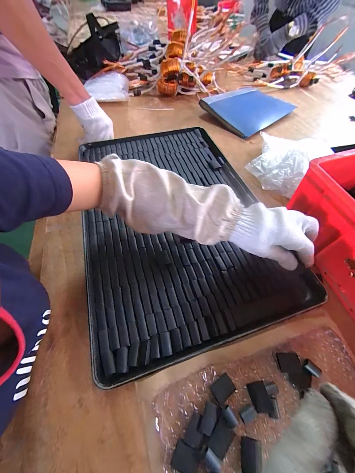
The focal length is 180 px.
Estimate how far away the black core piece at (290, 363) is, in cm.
27.4
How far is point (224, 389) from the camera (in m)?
0.255
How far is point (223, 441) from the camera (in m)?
0.226
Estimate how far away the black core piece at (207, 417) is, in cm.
23.9
